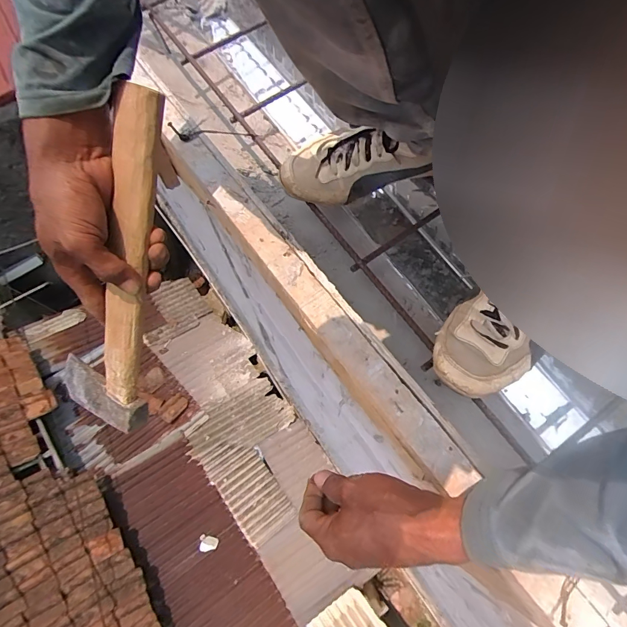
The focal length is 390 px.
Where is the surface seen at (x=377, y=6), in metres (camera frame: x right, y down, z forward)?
(0.043, -0.208, 0.263)

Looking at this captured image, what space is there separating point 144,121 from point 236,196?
0.150 m

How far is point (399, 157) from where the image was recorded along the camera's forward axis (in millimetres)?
462

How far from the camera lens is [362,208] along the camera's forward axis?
57.8 cm

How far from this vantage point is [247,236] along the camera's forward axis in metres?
0.428

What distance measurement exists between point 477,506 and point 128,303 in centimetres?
33.1

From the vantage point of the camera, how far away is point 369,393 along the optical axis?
373 millimetres

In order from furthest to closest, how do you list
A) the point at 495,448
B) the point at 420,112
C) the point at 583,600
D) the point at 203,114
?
the point at 203,114 > the point at 495,448 > the point at 420,112 > the point at 583,600

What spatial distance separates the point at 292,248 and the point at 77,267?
0.670 ft

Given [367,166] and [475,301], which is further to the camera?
[367,166]

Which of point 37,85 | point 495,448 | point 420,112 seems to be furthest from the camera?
point 495,448

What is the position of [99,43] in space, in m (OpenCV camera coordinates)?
(-0.160, -0.202, 0.289)

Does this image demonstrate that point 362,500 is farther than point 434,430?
No

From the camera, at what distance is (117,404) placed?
404 mm

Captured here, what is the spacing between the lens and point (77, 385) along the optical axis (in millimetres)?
436

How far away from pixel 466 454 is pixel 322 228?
357 mm

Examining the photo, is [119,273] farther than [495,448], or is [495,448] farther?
[495,448]

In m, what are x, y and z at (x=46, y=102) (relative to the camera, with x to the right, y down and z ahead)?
(-0.192, -0.152, 0.279)

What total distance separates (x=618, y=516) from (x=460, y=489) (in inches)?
5.56

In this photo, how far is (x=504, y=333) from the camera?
1.324 ft

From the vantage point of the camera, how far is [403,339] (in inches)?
19.98

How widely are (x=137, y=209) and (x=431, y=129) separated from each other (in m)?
0.301

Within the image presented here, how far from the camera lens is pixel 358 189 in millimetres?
495
